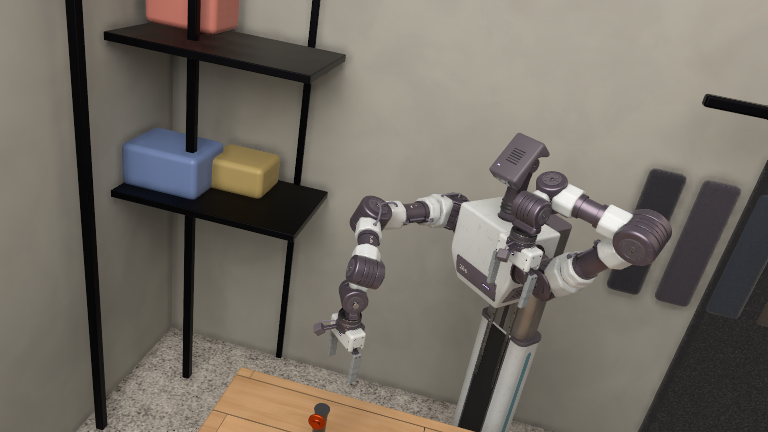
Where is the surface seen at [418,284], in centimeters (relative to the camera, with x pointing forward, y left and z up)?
(269.4, -15.8, -31.3)

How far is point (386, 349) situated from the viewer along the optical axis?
2.88m

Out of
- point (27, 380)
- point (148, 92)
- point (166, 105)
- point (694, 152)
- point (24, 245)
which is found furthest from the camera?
point (166, 105)

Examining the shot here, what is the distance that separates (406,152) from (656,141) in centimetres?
96.4

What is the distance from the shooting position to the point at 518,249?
1387 mm

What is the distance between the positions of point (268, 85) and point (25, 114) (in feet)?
3.10

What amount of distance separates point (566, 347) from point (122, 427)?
1963 millimetres

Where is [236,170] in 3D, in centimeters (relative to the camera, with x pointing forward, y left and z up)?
(237.3, 59.5, 18.3)

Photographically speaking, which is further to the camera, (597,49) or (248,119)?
(248,119)

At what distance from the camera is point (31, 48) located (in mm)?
1719

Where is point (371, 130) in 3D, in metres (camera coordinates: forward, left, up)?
(2.442, 0.052, 0.355)

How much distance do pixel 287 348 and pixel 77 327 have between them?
3.399ft

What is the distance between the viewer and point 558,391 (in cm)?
277.4

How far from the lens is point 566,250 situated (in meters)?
2.48

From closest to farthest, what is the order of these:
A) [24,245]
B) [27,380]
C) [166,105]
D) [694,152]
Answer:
1. [24,245]
2. [27,380]
3. [694,152]
4. [166,105]

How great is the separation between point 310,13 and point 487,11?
0.68 meters

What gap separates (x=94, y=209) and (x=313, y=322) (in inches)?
47.87

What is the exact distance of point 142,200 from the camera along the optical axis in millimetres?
2264

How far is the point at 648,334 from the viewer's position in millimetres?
2559

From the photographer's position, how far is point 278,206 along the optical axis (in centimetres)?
238.2

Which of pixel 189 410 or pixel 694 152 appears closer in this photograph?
pixel 694 152

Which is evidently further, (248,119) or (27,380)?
(248,119)

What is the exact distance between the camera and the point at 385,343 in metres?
2.87
